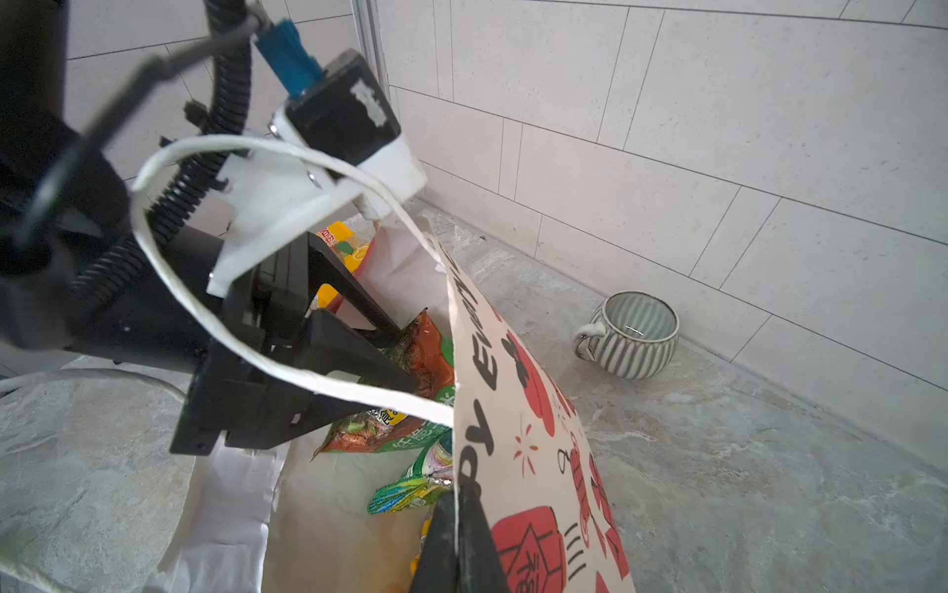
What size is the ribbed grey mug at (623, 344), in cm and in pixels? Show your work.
Real size ~ 11.0 cm
Endpoints: (610, 372), (648, 294)
Apparent size = sqrt((648 - 610)**2 + (372 - 294)**2) = 87 px
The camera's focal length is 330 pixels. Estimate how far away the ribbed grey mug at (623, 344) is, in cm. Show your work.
Distance = focal length * real size / apparent size = 330 * 11.0 / 87 = 41.7 cm
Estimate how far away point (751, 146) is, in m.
0.345
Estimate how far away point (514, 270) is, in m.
0.583
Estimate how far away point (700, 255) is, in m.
0.430
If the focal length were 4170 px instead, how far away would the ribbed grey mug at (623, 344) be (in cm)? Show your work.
Distance = focal length * real size / apparent size = 4170 * 11.0 / 87 = 527.2 cm
